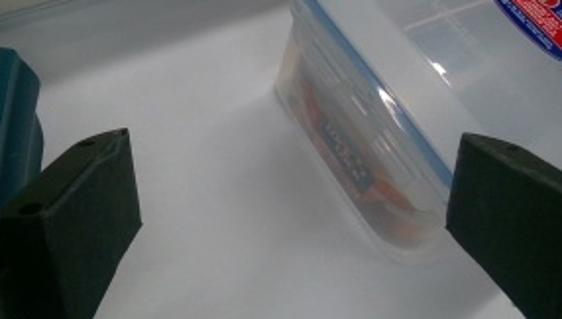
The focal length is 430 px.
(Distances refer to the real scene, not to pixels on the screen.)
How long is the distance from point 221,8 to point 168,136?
0.089 meters

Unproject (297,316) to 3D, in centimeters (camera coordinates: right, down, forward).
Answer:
(0.7, 6.3, 17.0)

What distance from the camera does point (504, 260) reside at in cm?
9.2

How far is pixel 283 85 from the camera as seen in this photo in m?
0.215

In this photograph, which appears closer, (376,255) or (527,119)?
(527,119)

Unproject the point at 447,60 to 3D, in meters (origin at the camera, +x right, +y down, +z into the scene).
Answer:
(0.060, -0.036, 0.158)

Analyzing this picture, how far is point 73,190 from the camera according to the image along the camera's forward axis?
0.076 meters

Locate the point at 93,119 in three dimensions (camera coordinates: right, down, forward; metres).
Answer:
(-0.085, -0.018, 0.191)

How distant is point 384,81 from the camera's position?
149mm

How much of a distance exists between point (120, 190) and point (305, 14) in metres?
0.099

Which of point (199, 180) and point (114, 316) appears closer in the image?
point (114, 316)

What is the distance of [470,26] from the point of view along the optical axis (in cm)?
16.7

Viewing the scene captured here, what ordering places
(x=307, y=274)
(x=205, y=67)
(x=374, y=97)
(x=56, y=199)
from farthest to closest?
1. (x=205, y=67)
2. (x=307, y=274)
3. (x=374, y=97)
4. (x=56, y=199)

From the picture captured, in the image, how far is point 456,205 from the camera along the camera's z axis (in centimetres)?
10.7

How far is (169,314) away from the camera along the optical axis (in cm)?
16.0

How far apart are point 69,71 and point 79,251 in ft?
0.491

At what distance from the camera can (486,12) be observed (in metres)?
0.172

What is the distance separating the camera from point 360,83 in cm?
14.9

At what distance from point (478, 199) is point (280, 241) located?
9.9cm

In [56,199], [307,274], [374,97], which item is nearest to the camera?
[56,199]

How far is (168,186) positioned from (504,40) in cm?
14.7

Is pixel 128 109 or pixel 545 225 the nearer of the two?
pixel 545 225

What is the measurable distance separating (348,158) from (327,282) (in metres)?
0.053
